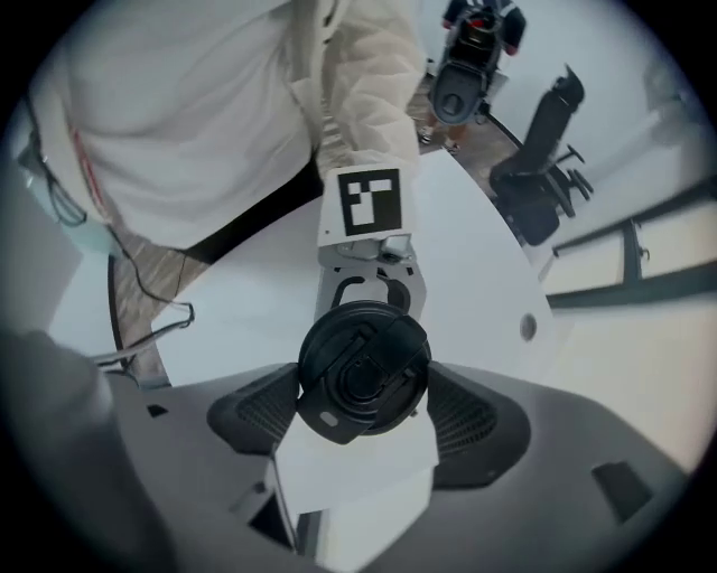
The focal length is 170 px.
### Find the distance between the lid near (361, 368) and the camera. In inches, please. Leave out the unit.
3.9

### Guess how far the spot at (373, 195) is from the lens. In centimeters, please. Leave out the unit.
12.5

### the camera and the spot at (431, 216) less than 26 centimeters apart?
No

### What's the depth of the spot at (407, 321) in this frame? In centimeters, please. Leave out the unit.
9.8

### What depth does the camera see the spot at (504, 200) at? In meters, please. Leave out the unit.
0.821

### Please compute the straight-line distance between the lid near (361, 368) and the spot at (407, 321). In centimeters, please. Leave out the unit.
4.1

